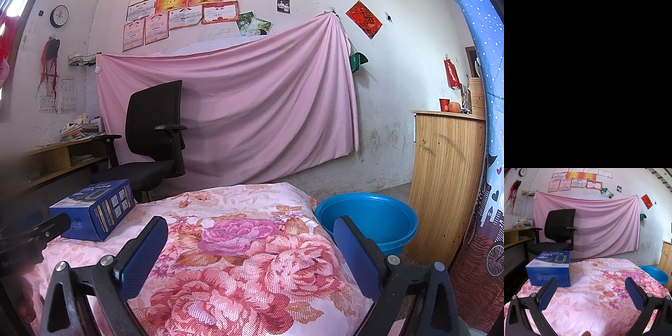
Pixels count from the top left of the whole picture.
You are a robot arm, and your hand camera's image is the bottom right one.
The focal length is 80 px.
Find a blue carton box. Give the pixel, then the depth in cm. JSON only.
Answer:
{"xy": [549, 270], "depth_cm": 20.2}

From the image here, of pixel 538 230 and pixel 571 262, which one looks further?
pixel 571 262

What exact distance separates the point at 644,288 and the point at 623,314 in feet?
0.471

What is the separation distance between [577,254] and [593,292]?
1.031 meters

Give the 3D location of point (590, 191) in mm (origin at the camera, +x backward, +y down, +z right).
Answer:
(-1035, -1010, 25)

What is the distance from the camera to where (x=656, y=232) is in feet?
4.557

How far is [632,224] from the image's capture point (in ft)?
3.950

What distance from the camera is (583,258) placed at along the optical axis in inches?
50.46

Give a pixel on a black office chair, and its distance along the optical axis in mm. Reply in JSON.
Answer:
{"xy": [557, 232], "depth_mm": 986}

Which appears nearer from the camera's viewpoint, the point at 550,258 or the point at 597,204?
the point at 550,258

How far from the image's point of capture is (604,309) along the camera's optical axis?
146 mm

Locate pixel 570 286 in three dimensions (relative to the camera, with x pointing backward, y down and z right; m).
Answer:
(-0.237, 0.114, -0.058)

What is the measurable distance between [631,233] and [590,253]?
0.820 metres

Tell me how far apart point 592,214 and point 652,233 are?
59.15 inches

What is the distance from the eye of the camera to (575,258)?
123.9 centimetres

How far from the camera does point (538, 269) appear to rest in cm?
19.4

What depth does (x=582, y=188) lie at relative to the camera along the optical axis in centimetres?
100.7

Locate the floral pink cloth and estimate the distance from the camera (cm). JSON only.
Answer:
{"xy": [590, 297], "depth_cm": 18.5}

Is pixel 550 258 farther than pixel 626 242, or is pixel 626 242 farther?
pixel 626 242

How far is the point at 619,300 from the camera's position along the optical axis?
0.565 ft
